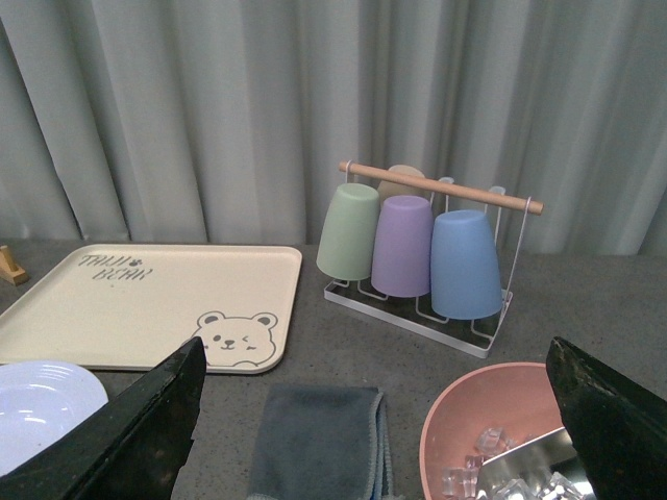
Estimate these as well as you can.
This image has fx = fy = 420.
[request] Which of the grey cloth at (318, 443) and the cup stand at (417, 326) is at the front, depth-wise? Tell me briefly.
[reply] The grey cloth is closer.
[request] Tell me the distance from the viewpoint to pixel (550, 227). Use centimetres. Tell me briefly.
[reply] The camera is 69.0 centimeters from pixel (550, 227).
[request] Along the viewing direction, how far away is pixel (22, 213) (centimetres)? Tell me briefly.
[reply] Looks like 72.2 centimeters.
[request] What's the distance to pixel (500, 59) from the camera position (centimetres)? Tell me briefly.
[reply] About 58.0 centimeters.
[request] Which is further into the scene, pixel (314, 92) or pixel (98, 450)? Tell me briefly.
[reply] Pixel (314, 92) is the more distant one.
[request] Does pixel (376, 89) lie farther from the camera than pixel (601, 393)? Answer yes or no.
[reply] Yes
